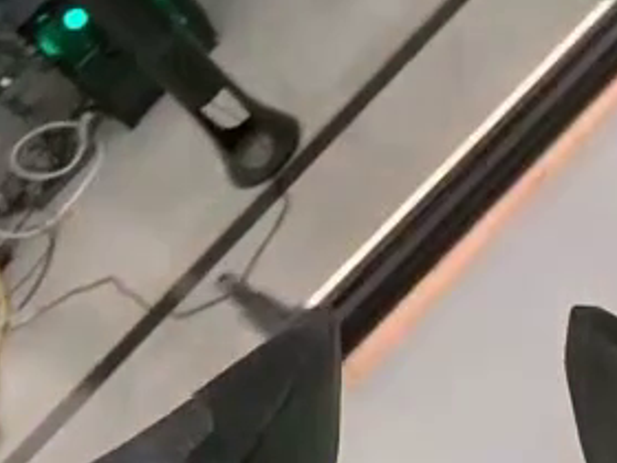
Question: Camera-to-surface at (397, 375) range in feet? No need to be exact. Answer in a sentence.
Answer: The z-distance from the camera to the surface at (397, 375) is 1 foot.

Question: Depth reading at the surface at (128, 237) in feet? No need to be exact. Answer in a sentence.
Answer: From where the picture was taken, the surface at (128, 237) is about 8 feet away.

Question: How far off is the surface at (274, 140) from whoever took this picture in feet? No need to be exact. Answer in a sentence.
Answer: The surface at (274, 140) appears at a camera distance of 7 feet.

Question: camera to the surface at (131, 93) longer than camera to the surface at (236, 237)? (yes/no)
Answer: yes

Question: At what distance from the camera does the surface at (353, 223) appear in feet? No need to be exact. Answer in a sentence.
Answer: The distance from the camera to the surface at (353, 223) is 6 feet.

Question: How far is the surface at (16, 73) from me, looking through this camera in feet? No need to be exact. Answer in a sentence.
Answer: Seen from the camera, the surface at (16, 73) lies at a depth of 9 feet.

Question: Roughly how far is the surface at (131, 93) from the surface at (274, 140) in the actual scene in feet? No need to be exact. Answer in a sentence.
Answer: The estimated distance from the surface at (274, 140) to the surface at (131, 93) is 3 feet.

